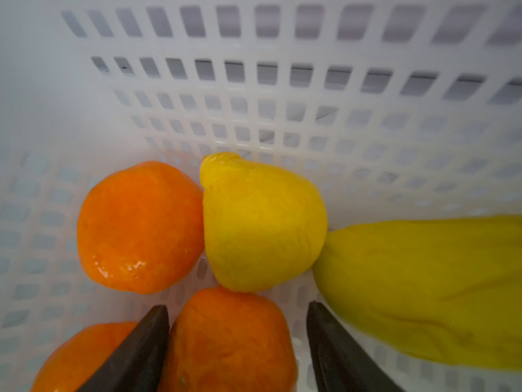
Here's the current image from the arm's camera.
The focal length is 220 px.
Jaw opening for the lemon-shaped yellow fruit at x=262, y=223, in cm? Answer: 4.8 centimetres
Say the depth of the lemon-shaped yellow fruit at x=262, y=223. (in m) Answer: 0.080 metres
